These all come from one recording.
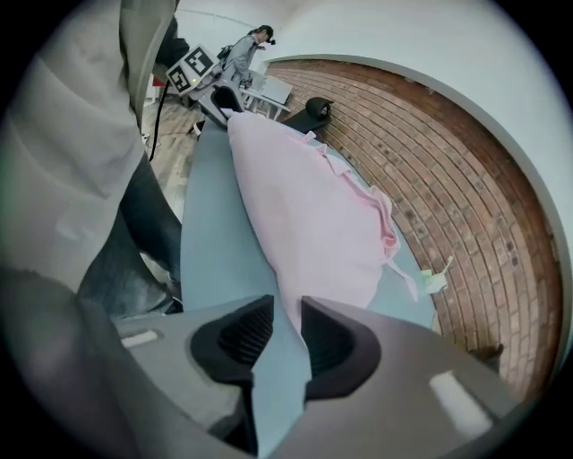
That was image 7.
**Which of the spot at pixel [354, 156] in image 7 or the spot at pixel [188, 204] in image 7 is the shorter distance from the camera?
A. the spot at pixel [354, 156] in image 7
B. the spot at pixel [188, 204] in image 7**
B

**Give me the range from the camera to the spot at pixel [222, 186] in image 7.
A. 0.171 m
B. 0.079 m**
A

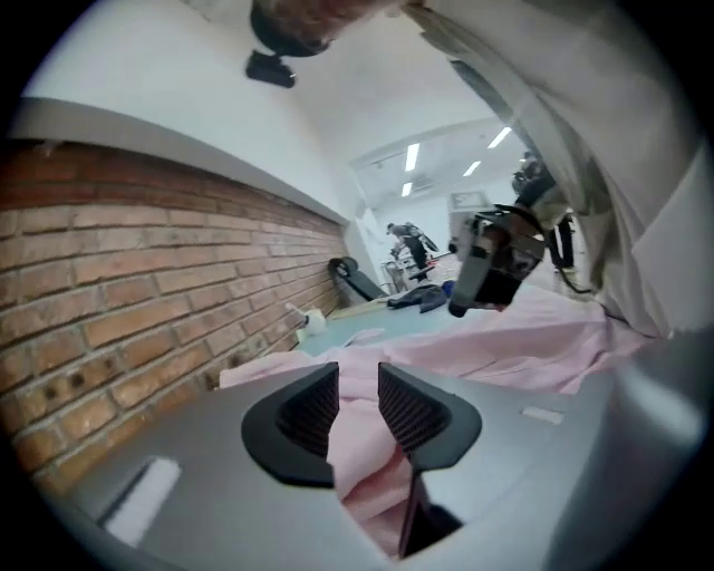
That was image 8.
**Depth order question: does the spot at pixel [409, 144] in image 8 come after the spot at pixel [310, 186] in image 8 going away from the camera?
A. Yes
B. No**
A

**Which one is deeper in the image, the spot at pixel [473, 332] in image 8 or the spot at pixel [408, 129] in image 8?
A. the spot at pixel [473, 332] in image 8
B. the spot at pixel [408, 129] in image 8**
B

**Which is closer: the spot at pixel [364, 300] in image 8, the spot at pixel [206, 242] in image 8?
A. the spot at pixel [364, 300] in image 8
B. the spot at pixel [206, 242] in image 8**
B

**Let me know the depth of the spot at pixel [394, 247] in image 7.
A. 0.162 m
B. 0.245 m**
B

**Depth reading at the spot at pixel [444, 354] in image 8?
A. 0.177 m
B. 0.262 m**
B

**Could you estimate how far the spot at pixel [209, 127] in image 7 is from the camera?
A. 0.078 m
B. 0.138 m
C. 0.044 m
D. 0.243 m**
D

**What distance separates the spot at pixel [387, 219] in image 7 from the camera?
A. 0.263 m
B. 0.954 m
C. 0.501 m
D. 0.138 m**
A

